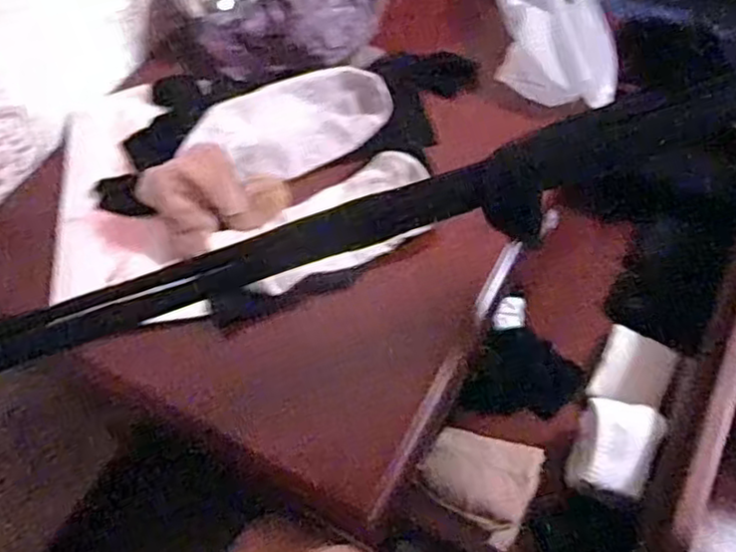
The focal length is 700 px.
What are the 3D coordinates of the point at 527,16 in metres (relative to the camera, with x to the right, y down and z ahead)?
(0.153, -0.247, 0.650)

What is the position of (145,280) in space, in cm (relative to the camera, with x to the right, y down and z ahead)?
(-17.6, 0.3, 56.5)

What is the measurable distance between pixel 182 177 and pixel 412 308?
216 millimetres

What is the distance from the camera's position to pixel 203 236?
0.575 m

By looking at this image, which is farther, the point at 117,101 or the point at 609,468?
the point at 117,101

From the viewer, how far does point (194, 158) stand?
569 mm

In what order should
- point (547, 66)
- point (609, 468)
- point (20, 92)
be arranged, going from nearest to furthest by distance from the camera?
point (609, 468) → point (547, 66) → point (20, 92)

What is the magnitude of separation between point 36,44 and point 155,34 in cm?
17.9

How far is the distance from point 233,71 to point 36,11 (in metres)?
0.304

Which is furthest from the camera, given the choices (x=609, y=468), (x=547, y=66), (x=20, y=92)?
(x=20, y=92)

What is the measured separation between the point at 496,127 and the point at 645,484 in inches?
13.29

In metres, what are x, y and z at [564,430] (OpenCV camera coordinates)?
(0.189, 0.148, 0.660)

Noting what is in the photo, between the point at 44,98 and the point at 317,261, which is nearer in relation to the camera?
the point at 317,261

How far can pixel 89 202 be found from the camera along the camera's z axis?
2.065 ft

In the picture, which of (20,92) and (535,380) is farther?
(20,92)

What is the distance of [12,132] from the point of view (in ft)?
2.117

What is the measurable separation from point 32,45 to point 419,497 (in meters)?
0.660

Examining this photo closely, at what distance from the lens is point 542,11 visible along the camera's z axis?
25.28 inches

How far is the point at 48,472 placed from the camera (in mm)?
829

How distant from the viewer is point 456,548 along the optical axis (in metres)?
0.576

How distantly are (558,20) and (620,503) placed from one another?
0.430 m

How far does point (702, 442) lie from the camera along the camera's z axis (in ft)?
1.764

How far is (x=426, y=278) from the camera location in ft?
1.939
